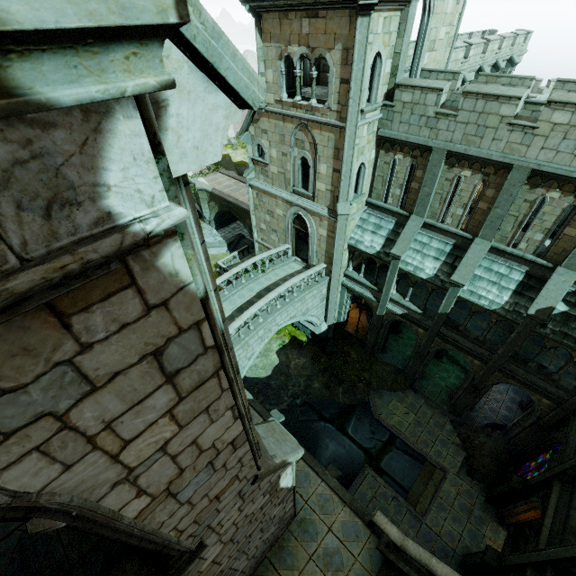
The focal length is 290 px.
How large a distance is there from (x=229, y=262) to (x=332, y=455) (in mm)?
18599

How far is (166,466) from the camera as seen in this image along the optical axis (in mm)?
2512

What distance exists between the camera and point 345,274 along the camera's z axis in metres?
19.8

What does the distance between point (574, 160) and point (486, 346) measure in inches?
345

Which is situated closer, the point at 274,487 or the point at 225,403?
the point at 225,403

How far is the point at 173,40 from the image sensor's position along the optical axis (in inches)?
44.8

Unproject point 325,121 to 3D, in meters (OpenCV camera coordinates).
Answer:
(1.72, -7.63, 13.23)

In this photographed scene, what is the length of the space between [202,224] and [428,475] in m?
30.7

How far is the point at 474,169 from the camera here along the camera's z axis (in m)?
12.4

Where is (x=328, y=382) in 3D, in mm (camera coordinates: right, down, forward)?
(2849, 6689, 20484)

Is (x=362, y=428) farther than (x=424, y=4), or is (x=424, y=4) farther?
(x=362, y=428)

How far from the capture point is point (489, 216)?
12.7 m

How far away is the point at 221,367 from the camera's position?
7.97 feet

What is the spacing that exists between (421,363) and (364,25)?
1687cm

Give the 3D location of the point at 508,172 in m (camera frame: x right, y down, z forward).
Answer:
(8.89, -4.67, 11.63)

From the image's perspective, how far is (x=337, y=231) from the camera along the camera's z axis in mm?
15914

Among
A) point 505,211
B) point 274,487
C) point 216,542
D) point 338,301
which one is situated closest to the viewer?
point 216,542

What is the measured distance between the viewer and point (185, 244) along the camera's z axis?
159 cm

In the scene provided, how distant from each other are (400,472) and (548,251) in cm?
1366

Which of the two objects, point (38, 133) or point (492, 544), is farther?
point (492, 544)

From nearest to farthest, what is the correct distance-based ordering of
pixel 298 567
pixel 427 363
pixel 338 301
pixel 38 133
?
pixel 38 133 < pixel 298 567 < pixel 427 363 < pixel 338 301

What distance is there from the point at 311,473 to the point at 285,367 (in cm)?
1043

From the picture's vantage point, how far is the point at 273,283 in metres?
18.1
